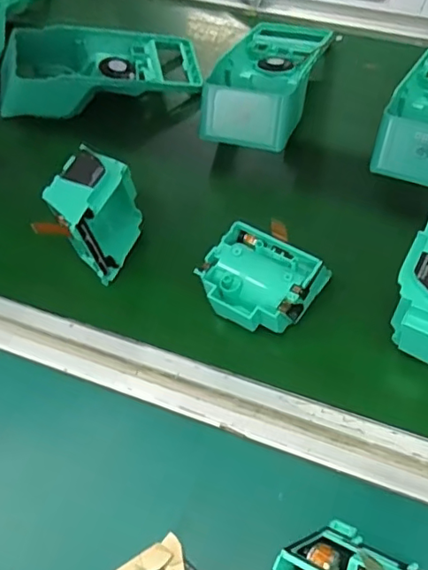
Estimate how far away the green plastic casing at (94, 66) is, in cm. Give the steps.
Edge pixels: (0, 71), (200, 71)
Actual span ≈ 19.4 cm
Apparent span = 200 - 0 = 200 px
Focal length ≈ 560 px
Distance from the camera = focal length · actual span / apparent span = 560 · 19.4 / 200 = 54.3 cm
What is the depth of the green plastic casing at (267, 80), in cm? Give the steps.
Edge pixels: (284, 23), (234, 145)
Actual span ≈ 12.4 cm
Apparent span = √((284 - 234)² + (145 - 23)²) = 132 px
Distance from the camera = focal length · actual span / apparent span = 560 · 12.4 / 132 = 52.6 cm
